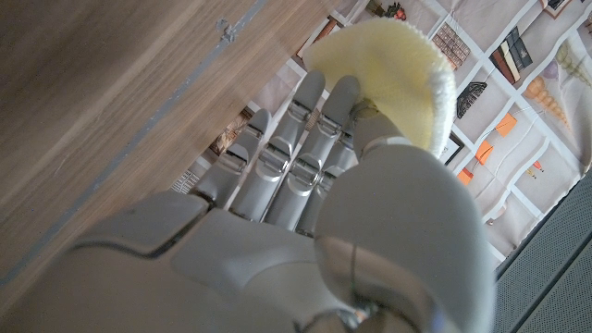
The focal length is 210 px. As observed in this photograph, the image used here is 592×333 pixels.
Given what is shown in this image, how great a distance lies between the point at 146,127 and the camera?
27.5 cm

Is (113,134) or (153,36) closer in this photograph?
(153,36)

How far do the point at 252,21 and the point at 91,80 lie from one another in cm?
20.8

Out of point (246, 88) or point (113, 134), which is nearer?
point (113, 134)

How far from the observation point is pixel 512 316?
1047mm

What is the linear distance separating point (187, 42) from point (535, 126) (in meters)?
0.889

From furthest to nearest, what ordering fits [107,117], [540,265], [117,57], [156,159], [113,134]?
[540,265] > [156,159] > [113,134] > [107,117] > [117,57]

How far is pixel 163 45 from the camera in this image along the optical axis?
20.5 cm

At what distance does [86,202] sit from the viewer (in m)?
0.286

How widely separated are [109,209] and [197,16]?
0.336 m

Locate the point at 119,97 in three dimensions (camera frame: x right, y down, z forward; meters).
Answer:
(-0.182, -0.071, 0.208)

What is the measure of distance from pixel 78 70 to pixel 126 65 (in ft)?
0.119

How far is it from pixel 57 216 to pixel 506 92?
3.236 feet

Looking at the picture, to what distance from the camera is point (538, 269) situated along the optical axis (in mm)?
1099

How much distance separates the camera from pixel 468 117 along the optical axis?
58.5 cm

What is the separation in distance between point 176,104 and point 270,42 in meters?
0.208

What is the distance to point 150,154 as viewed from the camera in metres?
0.332

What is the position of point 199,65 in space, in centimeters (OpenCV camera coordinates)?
(-13.2, -13.3, 27.1)

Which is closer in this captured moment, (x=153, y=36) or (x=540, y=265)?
(x=153, y=36)

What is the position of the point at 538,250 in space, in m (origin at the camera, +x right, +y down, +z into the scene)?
(1.343, 0.396, 1.152)

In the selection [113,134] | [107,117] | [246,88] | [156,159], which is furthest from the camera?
[246,88]

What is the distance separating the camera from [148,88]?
0.229 metres

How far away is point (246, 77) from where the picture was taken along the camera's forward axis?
41.6 cm
